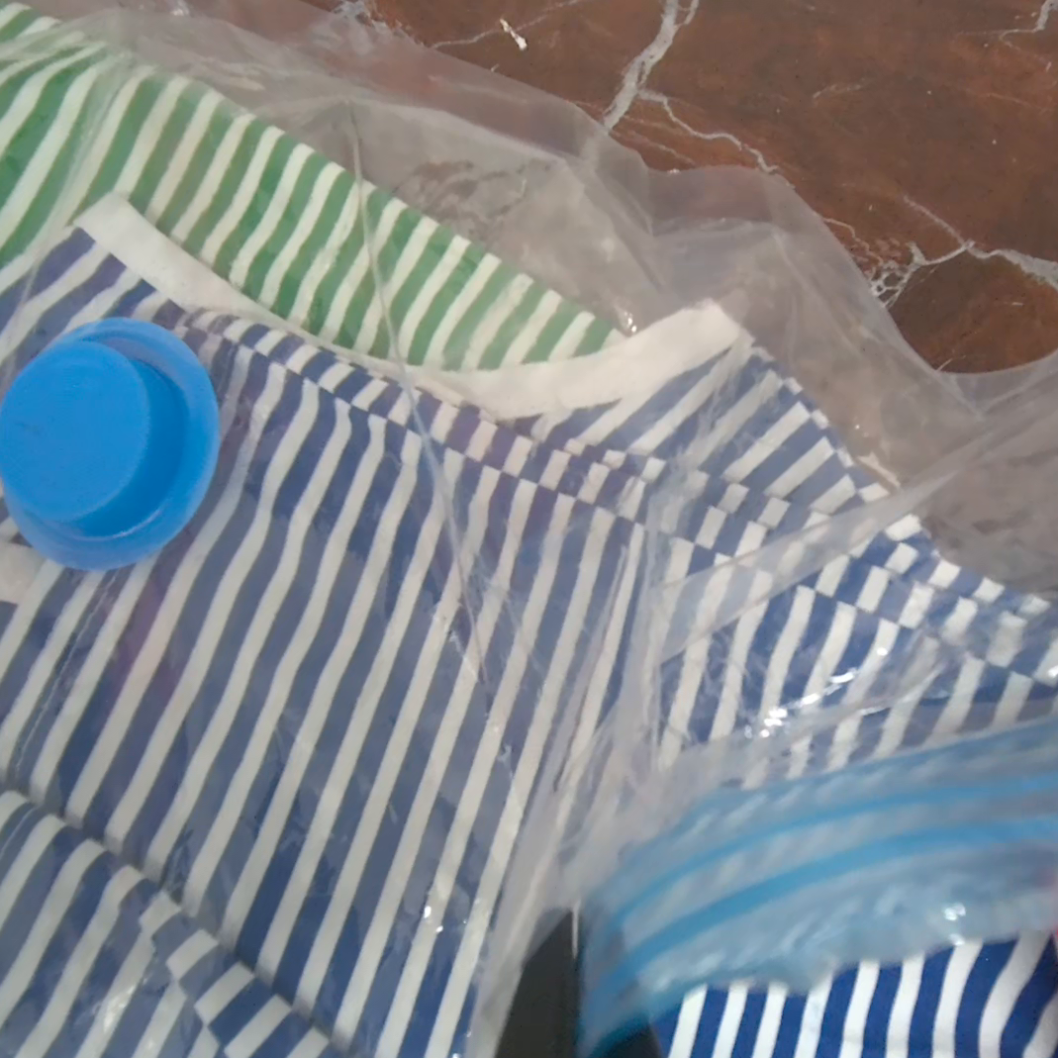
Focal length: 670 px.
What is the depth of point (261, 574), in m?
0.149
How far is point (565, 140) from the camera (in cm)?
19.2
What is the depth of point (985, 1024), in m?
0.136
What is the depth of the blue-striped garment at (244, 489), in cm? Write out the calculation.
True size ~ 18.1 cm
Edge pixels: (70, 233), (504, 871)
Size in pixels = sqrt((504 - 70)**2 + (871 - 233)**2) = 772 px
Distance = focal length * true size / size in pixels = 670 * 18.1 / 772 = 15.7 cm
